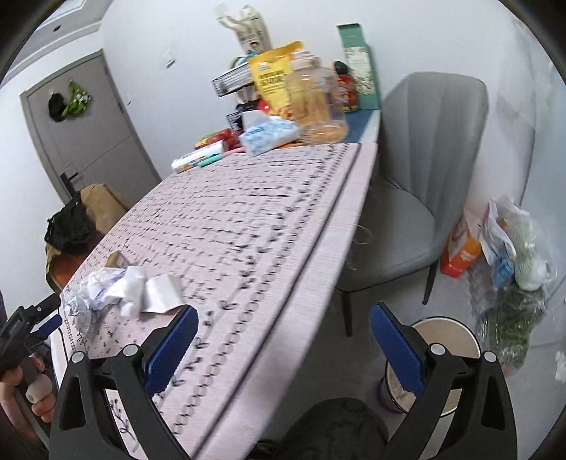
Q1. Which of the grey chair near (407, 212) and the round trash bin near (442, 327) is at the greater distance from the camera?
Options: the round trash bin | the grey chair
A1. the grey chair

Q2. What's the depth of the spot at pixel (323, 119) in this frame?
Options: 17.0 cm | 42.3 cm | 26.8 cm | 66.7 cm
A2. 42.3 cm

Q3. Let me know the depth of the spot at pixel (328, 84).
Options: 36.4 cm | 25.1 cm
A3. 36.4 cm

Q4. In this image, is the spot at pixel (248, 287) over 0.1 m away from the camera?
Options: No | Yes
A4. Yes

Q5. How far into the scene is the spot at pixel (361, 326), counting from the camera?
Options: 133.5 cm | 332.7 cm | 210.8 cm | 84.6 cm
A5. 84.6 cm

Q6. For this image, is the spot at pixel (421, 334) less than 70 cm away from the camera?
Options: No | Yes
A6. Yes

